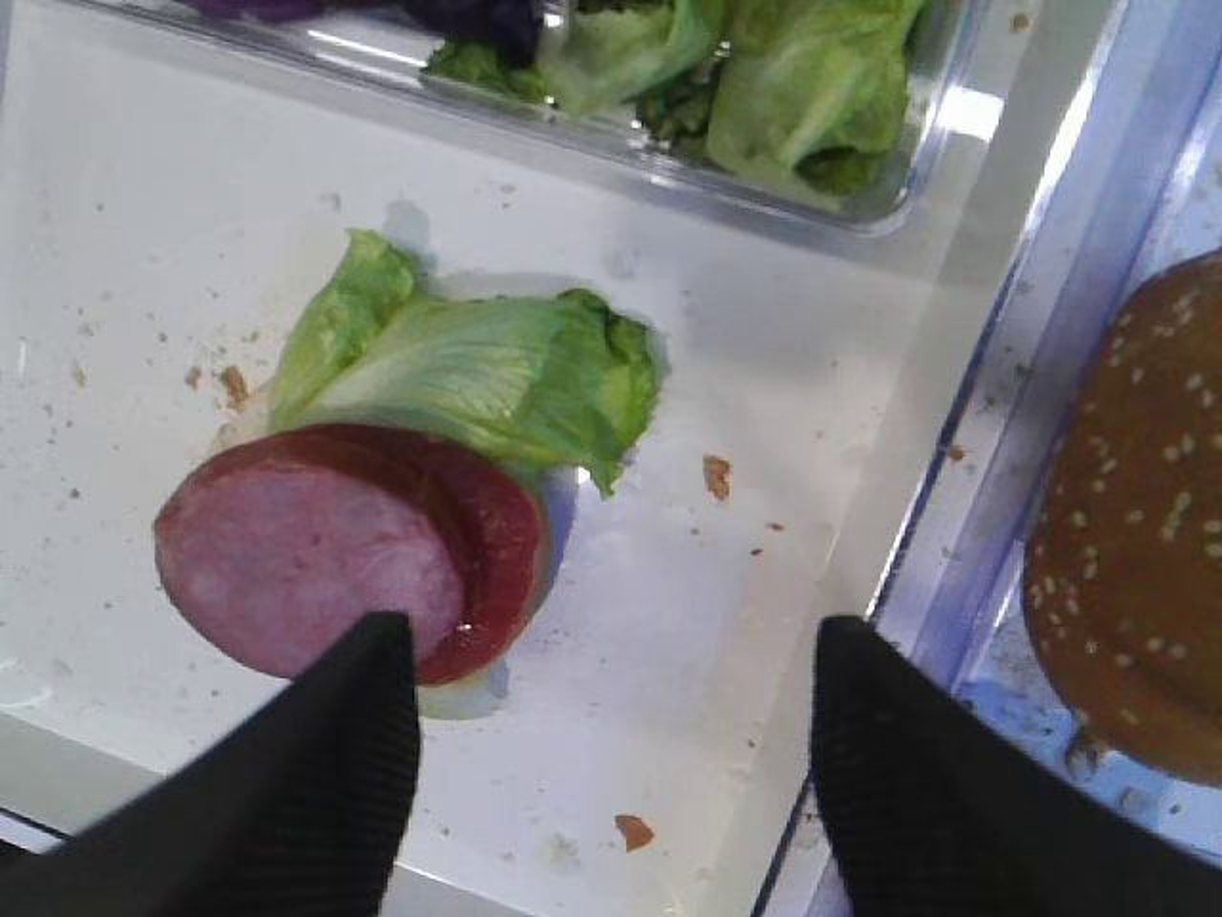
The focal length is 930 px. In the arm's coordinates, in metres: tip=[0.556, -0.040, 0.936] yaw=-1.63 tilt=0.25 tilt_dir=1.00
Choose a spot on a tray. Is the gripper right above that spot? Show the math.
Tray: at (184, 172)
Going straight down, the gripper lands at: (714, 452)
Gap right in the image ≈ -0.134 m
Gap up in the image ≈ 0.063 m
Image right, in the arm's axes = (cos(yaw), sin(yaw)) = (cos(-1.63), sin(-1.63)) = (-0.059, -0.998)
Image up, in the arm's axes = (-sin(yaw), cos(yaw)) = (0.998, -0.059)
Move = gap right * image right + gap up * image up = -0.134 * (-0.059, -0.998) + 0.063 * (0.998, -0.059) = (0.071, 0.130) m
Goal = tip + move = (0.556, -0.040) + (0.071, 0.130) = (0.627, 0.090) m
Distance to move = sqrt(0.071^2 + 0.130^2) = 0.148 m
Lined up (within 0.02 m)? 0.148 >= 0.02, so no
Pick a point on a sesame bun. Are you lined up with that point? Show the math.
Sesame bun: at (1121, 581)
Going straight down, the gripper lands at: (714, 452)
Gap right in the image ≈ 0.070 m
Gap up in the image ≈ 0.003 m
Image right, in the arm's axes = (cos(yaw), sin(yaw)) = (cos(-1.63), sin(-1.63)) = (-0.059, -0.998)
Image up, in the arm's axes = (-sin(yaw), cos(yaw)) = (0.998, -0.059)
Move = gap right * image right + gap up * image up = 0.070 * (-0.059, -0.998) + 0.003 * (0.998, -0.059) = (-0.001, -0.070) m
Goal = tip + move = (0.556, -0.040) + (-0.001, -0.070) = (0.555, -0.110) m
Distance to move = sqrt((-0.001)^2 + (-0.070)^2) = 0.070 m
Lined up (within 0.02 m)? 0.070 >= 0.02, so no
